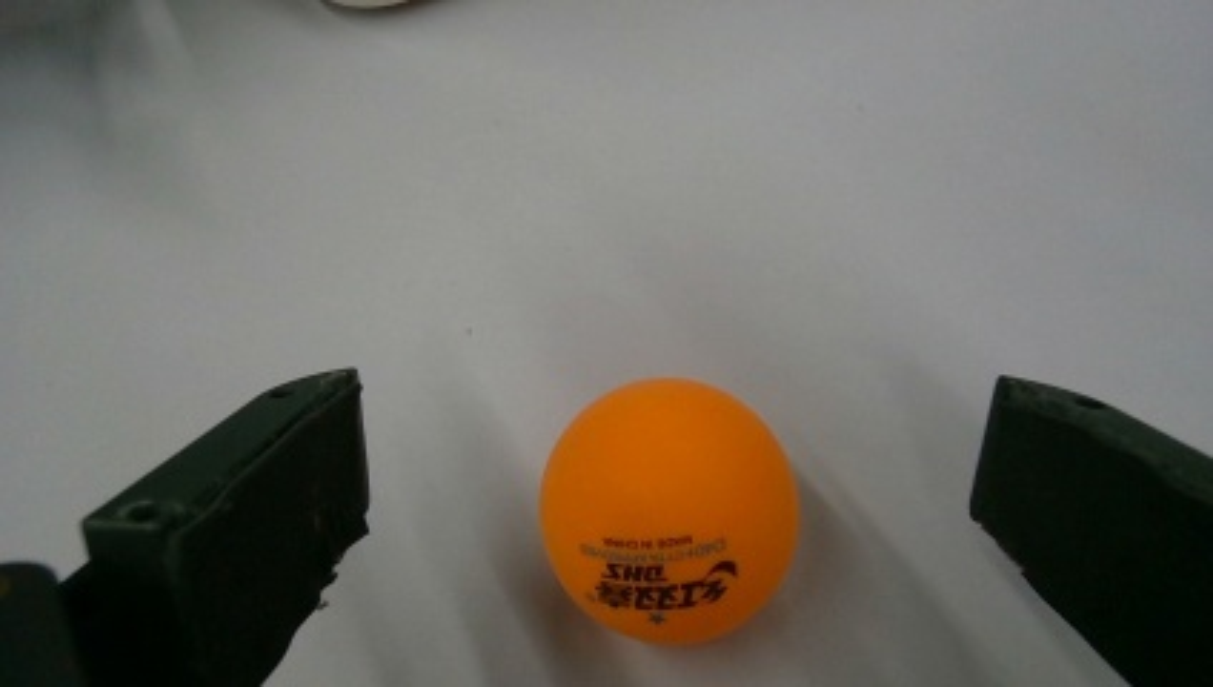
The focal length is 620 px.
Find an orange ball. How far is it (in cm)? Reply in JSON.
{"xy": [668, 493], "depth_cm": 8.2}
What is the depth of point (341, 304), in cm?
15.0
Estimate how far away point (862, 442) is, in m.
0.121
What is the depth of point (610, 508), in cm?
8.3
